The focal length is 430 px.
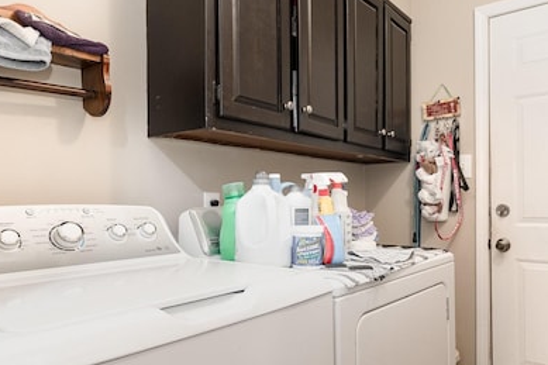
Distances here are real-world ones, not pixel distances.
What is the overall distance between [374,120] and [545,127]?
0.92 m

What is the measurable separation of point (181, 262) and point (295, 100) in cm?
75

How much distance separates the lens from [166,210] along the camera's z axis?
1.55 meters

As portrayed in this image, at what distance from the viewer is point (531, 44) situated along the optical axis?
2242 millimetres

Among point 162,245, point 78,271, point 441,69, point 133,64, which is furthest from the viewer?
point 441,69

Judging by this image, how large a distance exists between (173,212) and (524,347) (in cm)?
199

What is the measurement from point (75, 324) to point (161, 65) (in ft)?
3.48

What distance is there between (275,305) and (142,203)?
0.81 m

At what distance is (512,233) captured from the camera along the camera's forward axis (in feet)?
7.43

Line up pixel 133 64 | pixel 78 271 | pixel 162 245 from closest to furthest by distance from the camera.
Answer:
pixel 78 271
pixel 162 245
pixel 133 64

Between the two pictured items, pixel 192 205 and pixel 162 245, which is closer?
pixel 162 245

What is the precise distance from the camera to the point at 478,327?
2.31 meters

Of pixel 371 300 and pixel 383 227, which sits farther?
pixel 383 227

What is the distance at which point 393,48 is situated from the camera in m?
2.39

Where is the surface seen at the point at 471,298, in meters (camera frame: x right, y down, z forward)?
(1.13, 0.67, 2.36)

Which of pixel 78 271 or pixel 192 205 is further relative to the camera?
pixel 192 205

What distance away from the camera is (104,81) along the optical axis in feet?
4.35

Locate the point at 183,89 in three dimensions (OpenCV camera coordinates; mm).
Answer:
(-283, -292, 1388)

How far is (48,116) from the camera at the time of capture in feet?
4.24

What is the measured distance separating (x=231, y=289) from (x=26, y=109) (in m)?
0.84

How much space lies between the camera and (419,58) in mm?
2619

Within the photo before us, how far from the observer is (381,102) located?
2.22 metres

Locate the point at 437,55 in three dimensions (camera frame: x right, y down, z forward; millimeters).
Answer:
(983, -756, 2547)
